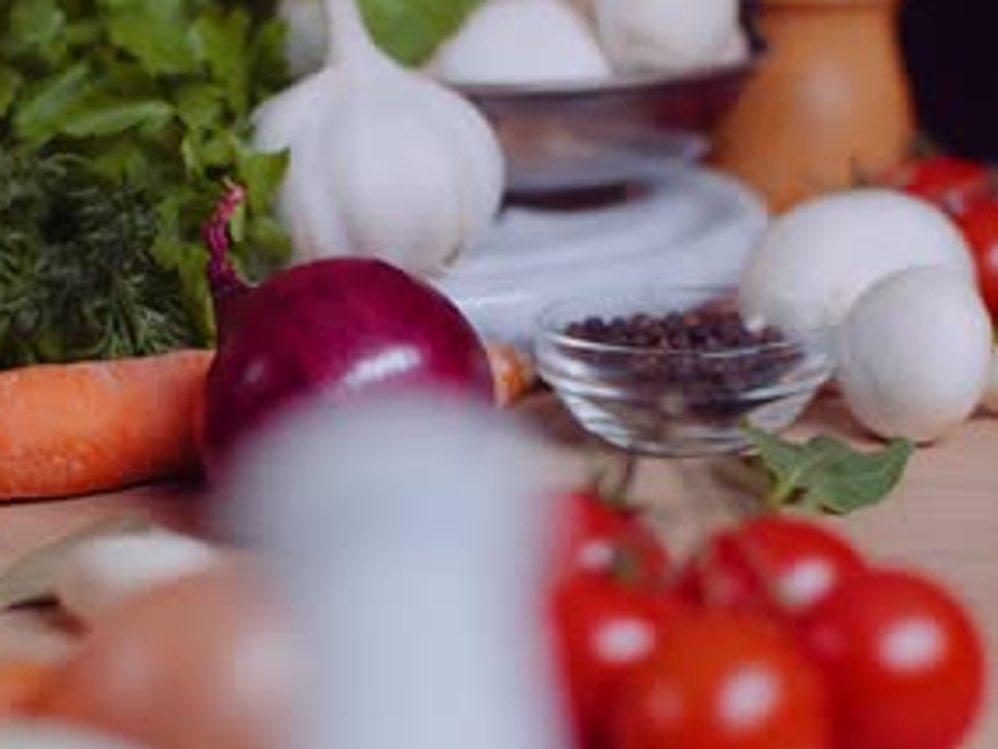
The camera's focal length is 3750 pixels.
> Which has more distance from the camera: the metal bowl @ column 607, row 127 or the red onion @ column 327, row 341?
the metal bowl
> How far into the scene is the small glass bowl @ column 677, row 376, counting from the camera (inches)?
33.7 inches
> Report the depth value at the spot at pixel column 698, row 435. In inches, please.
34.1 inches
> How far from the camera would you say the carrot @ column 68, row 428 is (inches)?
33.2 inches
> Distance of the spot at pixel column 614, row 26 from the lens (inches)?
39.0 inches
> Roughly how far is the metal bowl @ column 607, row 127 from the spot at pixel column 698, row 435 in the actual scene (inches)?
5.8 inches
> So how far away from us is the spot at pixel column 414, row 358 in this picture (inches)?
31.8 inches
